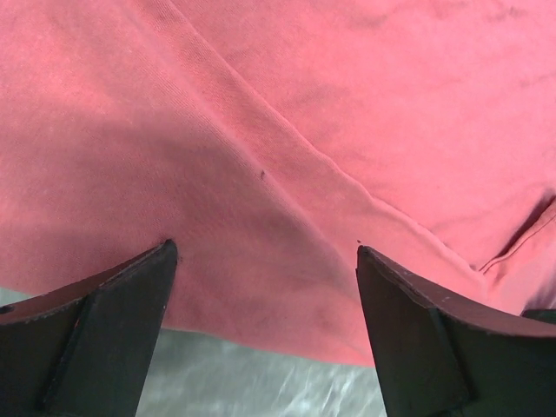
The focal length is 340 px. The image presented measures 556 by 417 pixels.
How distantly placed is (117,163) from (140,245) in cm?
3.6

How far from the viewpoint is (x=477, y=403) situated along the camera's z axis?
0.208 feet

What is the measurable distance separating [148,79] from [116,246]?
0.226 feet

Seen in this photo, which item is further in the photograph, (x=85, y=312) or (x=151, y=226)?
(x=151, y=226)

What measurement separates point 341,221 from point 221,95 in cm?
9.1

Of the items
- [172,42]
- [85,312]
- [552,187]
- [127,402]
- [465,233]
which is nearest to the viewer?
[85,312]

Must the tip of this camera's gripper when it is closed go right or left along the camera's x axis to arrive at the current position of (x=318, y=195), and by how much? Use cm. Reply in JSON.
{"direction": "right", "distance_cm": 2.7}

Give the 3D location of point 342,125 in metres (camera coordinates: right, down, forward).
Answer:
(0.034, -0.044, 0.174)

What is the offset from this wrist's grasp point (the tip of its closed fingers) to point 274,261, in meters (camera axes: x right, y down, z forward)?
(0.005, 0.007, 0.019)

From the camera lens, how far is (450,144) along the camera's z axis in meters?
0.21

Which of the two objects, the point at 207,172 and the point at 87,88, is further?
the point at 207,172

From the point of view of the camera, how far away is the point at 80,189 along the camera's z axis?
0.13m

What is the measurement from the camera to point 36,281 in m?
0.13

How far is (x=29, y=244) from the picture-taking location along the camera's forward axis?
0.419 feet

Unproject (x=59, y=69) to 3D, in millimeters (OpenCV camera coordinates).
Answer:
(-77, -50, 119)

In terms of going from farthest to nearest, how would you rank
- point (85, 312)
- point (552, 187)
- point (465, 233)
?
point (552, 187)
point (465, 233)
point (85, 312)

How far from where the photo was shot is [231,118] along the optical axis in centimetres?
15.0

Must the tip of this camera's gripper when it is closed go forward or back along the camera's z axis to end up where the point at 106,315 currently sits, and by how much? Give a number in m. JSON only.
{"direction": "back", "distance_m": 0.056}

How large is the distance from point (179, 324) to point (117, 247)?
48mm

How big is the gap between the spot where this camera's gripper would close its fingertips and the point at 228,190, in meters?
0.03

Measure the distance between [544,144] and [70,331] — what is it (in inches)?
12.53

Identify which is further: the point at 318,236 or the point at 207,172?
the point at 318,236

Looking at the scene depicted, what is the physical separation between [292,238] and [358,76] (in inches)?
3.49

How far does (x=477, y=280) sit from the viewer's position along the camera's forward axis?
0.25 metres

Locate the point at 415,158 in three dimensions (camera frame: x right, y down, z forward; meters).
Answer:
(0.082, -0.031, 0.201)

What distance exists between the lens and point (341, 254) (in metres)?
0.19

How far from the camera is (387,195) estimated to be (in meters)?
0.20
